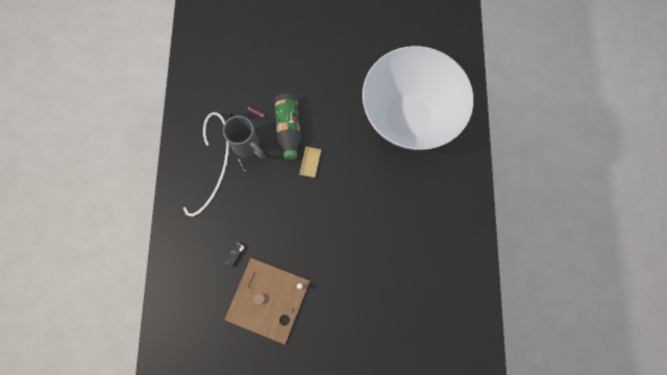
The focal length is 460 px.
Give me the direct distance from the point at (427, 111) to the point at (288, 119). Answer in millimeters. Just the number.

345

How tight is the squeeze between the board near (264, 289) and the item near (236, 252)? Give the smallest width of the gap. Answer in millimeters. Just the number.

26

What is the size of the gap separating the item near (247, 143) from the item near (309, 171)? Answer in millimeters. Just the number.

90

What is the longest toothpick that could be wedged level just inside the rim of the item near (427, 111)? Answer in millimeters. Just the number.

241

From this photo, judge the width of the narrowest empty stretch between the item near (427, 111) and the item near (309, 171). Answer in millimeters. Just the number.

142

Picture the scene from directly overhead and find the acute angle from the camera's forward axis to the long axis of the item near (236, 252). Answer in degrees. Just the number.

25

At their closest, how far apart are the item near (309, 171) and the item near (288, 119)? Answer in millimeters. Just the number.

18

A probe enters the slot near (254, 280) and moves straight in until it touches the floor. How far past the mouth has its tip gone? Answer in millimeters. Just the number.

6

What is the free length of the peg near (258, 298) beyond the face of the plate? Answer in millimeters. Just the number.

15

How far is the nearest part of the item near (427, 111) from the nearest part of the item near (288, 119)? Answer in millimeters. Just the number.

165

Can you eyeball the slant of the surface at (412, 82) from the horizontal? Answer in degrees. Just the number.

54

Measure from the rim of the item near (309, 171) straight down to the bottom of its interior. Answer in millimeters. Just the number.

8

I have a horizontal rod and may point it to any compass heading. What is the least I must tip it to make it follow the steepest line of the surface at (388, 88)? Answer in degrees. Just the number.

55

